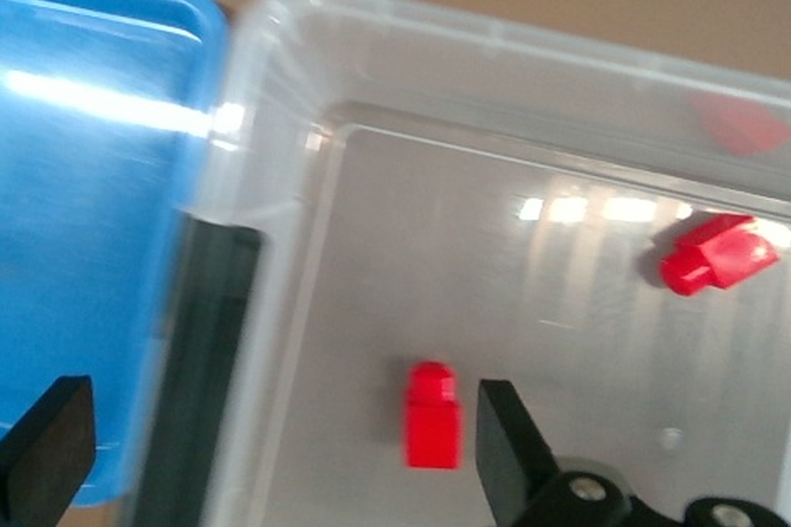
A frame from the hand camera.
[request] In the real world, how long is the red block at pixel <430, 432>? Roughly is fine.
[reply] 60 millimeters
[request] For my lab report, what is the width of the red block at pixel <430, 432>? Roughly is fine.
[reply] 33 millimeters
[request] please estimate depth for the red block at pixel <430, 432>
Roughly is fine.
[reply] 381 millimeters
